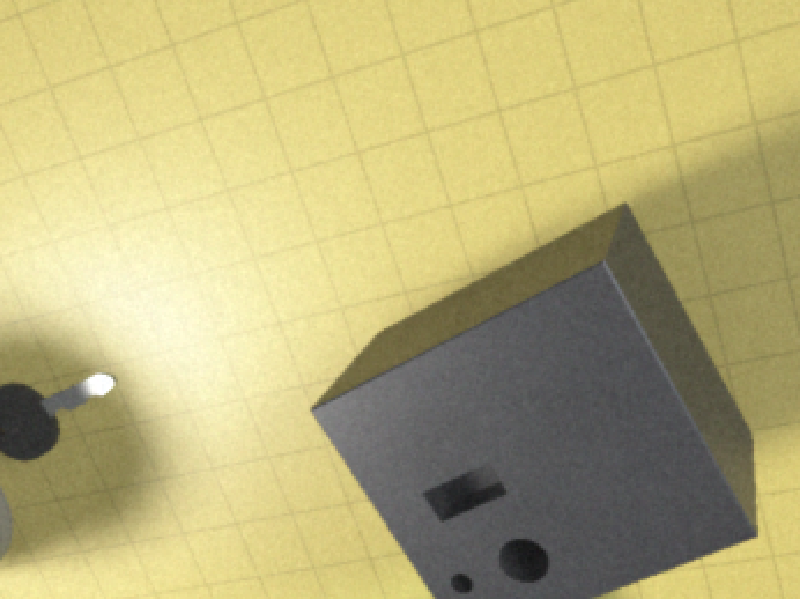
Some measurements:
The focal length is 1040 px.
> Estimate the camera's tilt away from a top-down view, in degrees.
25
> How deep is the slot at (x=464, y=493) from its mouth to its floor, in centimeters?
1
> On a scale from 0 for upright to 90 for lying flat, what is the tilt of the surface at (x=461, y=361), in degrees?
90
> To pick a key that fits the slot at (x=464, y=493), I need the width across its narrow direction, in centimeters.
1
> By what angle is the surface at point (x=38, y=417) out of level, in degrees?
2
